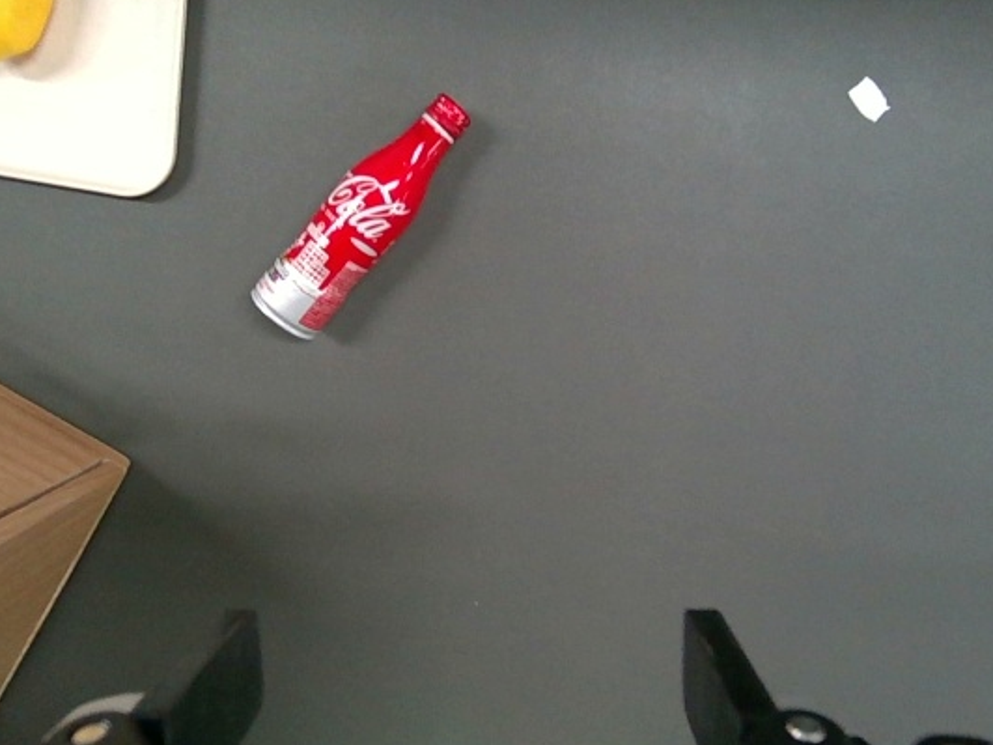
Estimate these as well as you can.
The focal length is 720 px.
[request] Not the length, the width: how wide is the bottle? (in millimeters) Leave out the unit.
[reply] 50
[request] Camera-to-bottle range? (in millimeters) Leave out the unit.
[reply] 466
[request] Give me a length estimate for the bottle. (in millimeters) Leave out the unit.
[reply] 187
